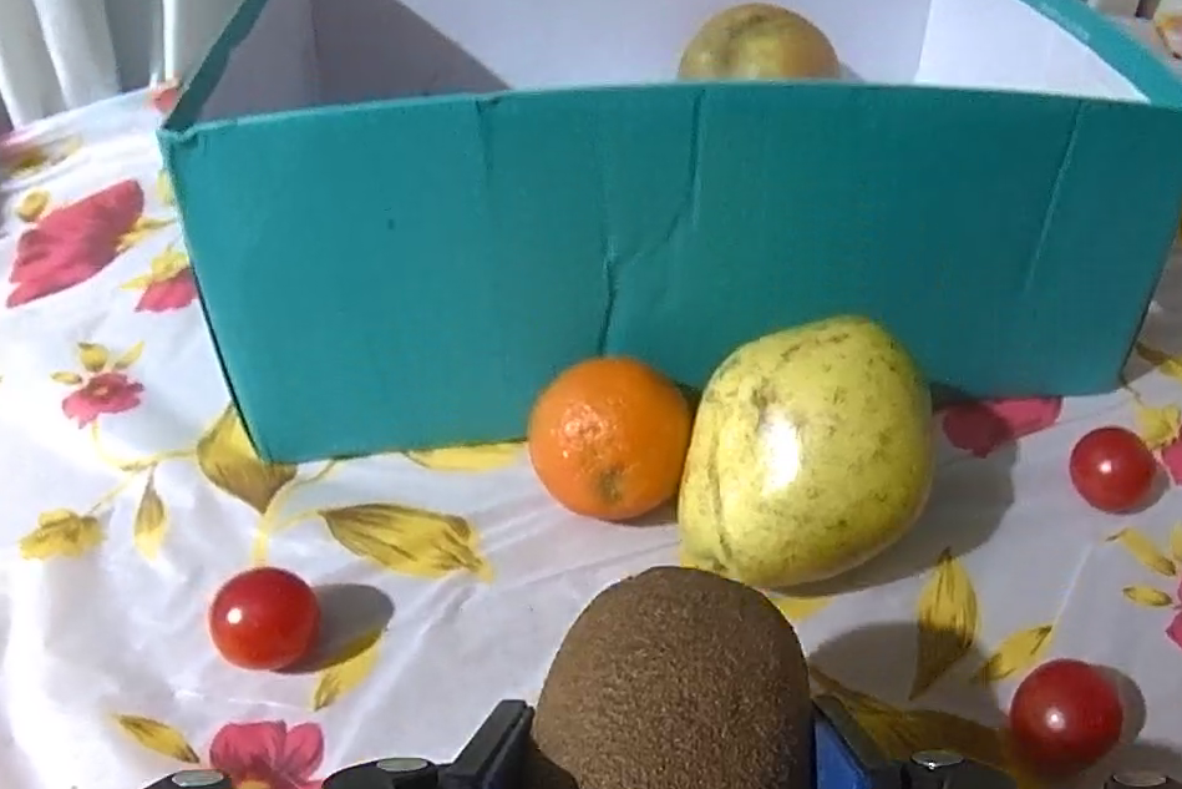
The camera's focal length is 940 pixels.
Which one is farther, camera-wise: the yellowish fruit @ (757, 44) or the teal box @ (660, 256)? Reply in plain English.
That's the yellowish fruit.
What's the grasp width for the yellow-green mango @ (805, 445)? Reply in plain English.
The yellow-green mango @ (805, 445): about 5.8 centimetres.
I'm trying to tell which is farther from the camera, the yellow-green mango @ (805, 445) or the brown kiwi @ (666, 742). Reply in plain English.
That's the yellow-green mango.
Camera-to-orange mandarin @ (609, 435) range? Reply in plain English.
Depth: 22.7 centimetres.
